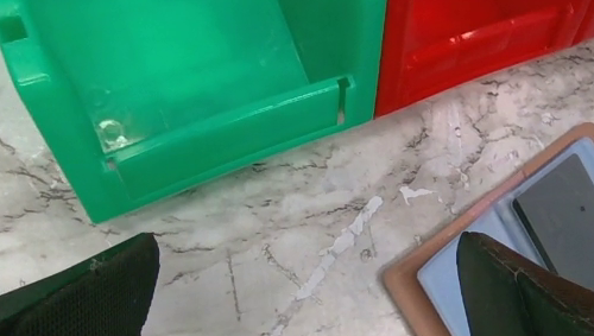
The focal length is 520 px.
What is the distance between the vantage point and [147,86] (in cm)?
22.8

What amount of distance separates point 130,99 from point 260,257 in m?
0.089

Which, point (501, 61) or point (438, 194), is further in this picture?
point (438, 194)

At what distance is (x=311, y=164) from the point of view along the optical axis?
24.6cm

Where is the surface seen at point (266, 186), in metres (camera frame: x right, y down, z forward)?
(-0.013, 0.009, 0.240)

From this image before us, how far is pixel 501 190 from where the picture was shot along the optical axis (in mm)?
269

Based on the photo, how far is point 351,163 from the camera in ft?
0.825

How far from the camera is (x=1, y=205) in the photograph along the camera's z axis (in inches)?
8.30

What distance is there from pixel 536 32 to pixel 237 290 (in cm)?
18.5

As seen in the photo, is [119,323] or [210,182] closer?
[119,323]

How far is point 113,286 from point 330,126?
0.120m

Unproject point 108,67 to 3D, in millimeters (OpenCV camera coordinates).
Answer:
(-79, -43, 225)

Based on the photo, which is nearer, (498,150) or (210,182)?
(210,182)

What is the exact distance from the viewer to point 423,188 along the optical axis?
261 mm

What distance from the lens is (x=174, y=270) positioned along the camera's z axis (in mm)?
225

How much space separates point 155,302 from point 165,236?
0.091 ft

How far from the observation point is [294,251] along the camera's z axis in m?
0.239
